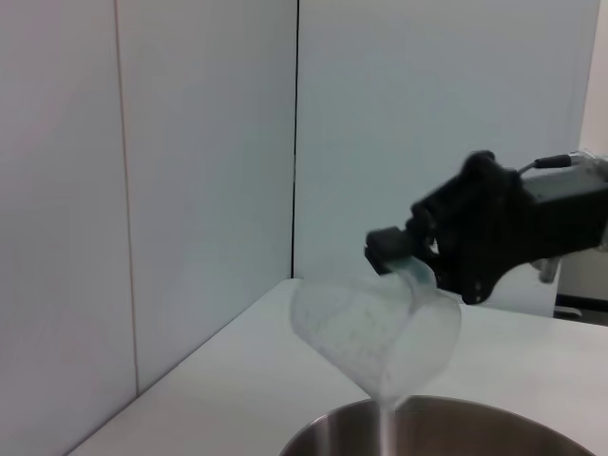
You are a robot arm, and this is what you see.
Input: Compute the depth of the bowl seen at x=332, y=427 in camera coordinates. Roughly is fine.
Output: That's 16 inches.
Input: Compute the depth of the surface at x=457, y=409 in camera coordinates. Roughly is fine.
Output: That's 17 inches.
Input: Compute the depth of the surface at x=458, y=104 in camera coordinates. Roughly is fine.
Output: That's 31 inches.
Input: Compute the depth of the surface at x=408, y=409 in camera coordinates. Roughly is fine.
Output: That's 17 inches.
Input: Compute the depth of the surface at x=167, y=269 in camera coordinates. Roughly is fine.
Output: That's 25 inches.
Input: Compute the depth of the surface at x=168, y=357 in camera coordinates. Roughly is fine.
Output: That's 25 inches.
